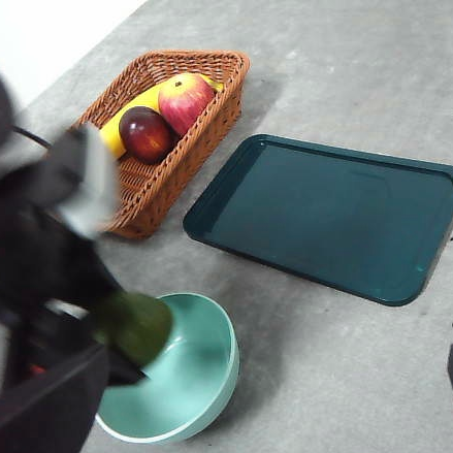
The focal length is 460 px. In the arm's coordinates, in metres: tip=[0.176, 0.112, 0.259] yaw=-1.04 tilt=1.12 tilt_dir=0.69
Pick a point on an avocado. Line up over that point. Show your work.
Avocado: pixel (135, 325)
Where the gripper would land: below the image
Offset right in the image ≈ -0.132 m
Offset up in the image ≈ 0.099 m
Image right, in the arm's axes = (cos(yaw), sin(yaw)) = (cos(-1.04), sin(-1.04)) = (0.506, -0.862)
Image up, in the arm's axes = (-sin(yaw), cos(yaw)) = (0.862, 0.506)
Move = offset right × image right + offset up × image up = -0.132 × (0.506, -0.862) + 0.099 × (0.862, 0.506) = (0.019, 0.164) m
Target = tip + move = (0.176, 0.112) + (0.019, 0.164) = (0.195, 0.276) m
Distance to move = √(0.019² + 0.164²) = 0.165 m
Lined up before the move (within 0.02 m)? 0.165 ≥ 0.02, so no
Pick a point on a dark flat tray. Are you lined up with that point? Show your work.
Dark flat tray: pixel (331, 217)
Where the gripper would land: below the image
Offset right in the image ≈ -0.017 m
Offset up in the image ≈ 0.267 m
Image right, in the arm's axes = (cos(yaw), sin(yaw)) = (cos(-1.04), sin(-1.04)) = (0.506, -0.862)
Image up, in the arm's axes = (-sin(yaw), cos(yaw)) = (0.862, 0.506)
Move = offset right × image right + offset up × image up = -0.017 × (0.506, -0.862) + 0.267 × (0.862, 0.506) = (0.222, 0.150) m
Target = tip + move = (0.176, 0.112) + (0.222, 0.150) = (0.398, 0.262) m
Distance to move = √(0.222² + 0.150²) = 0.268 m
Lined up (within 0.02 m)? 0.268 ≥ 0.02, so no
